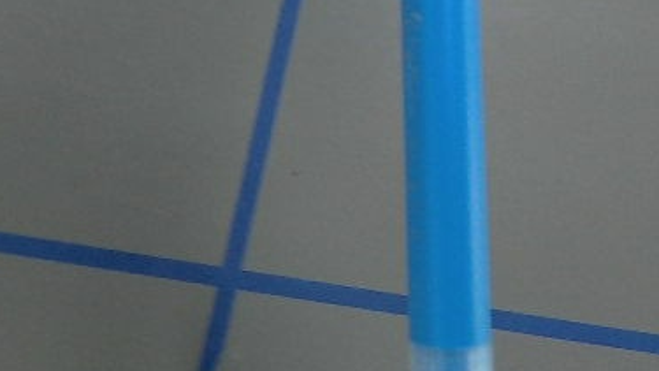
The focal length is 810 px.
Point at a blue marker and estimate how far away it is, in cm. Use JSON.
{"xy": [447, 208], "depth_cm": 14.5}
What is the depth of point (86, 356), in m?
0.398
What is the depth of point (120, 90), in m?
0.416
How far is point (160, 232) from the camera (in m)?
0.409
